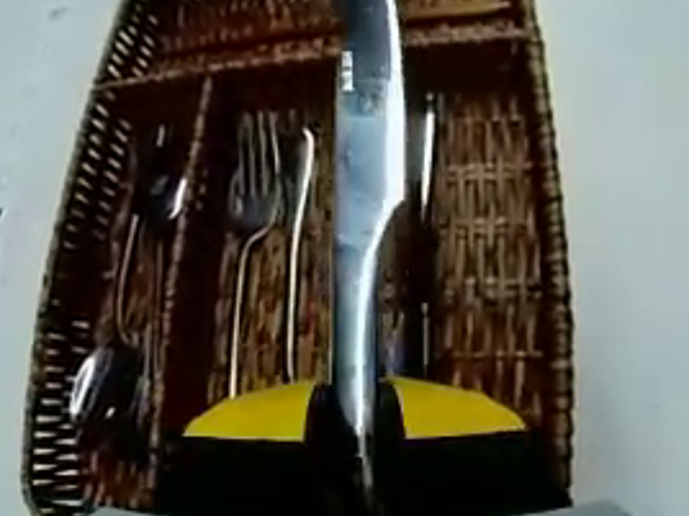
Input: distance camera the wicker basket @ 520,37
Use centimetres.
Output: ~22.2 cm
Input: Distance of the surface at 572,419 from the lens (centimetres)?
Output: ~17.8 cm
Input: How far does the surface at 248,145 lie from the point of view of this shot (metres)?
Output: ~0.293 m
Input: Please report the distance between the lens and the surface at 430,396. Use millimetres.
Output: ~103 mm
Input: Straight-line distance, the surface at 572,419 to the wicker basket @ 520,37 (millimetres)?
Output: ~165 mm
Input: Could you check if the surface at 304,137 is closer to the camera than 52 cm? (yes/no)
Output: Yes
